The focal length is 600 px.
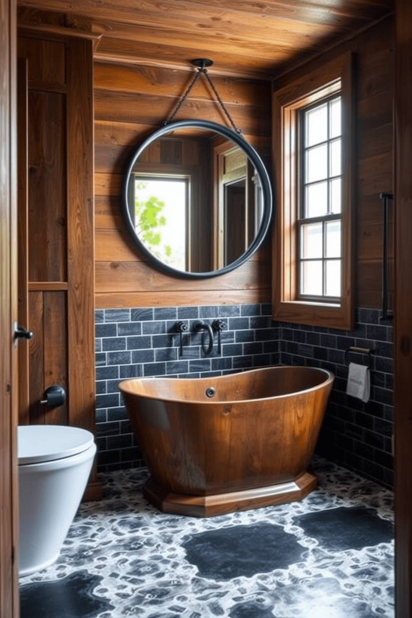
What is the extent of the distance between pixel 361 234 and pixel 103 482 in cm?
209

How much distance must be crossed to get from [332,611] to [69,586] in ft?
3.34

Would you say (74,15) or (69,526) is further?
(74,15)

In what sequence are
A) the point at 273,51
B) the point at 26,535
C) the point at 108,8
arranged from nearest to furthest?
the point at 26,535, the point at 108,8, the point at 273,51

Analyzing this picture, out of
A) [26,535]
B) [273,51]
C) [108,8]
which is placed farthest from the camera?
[273,51]

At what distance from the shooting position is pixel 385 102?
3250mm

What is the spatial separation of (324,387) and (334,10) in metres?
1.99

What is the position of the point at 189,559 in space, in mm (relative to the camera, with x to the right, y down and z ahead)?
(-71, 1082, 2609)

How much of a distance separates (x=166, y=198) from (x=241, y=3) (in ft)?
4.23

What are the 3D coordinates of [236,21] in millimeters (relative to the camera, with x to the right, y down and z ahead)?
(164, -1548, 3248)

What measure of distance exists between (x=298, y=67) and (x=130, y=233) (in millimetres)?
1544

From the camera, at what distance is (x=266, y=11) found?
3137 mm

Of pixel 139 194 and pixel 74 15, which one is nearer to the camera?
pixel 74 15

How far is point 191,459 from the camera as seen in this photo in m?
3.05

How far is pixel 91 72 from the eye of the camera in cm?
327

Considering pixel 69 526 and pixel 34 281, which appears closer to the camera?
pixel 69 526

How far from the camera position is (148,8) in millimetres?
3088

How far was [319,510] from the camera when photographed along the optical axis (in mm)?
3133

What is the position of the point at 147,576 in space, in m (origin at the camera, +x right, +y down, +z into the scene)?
(-0.24, 1.09, 2.46)

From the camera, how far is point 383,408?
3.31 meters

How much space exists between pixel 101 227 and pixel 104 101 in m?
0.79

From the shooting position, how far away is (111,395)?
3771mm

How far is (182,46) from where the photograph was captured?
3.58 meters
